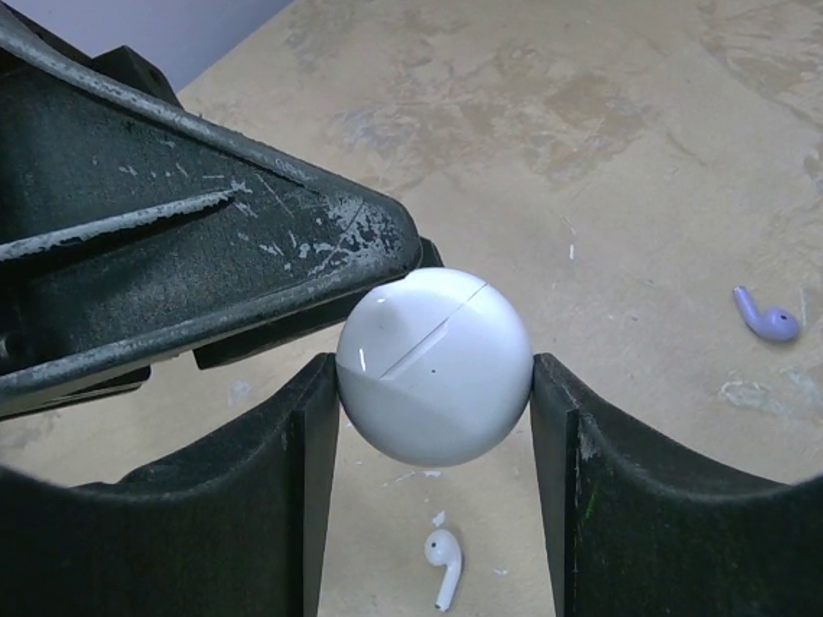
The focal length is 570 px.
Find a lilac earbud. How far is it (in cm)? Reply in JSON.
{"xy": [765, 315], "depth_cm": 25.5}
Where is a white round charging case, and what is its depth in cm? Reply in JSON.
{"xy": [432, 367], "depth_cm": 13.2}
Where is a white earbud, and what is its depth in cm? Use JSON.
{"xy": [445, 545], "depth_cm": 25.6}
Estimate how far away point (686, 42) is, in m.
0.364
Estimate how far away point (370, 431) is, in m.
0.136
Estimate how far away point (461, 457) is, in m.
0.136
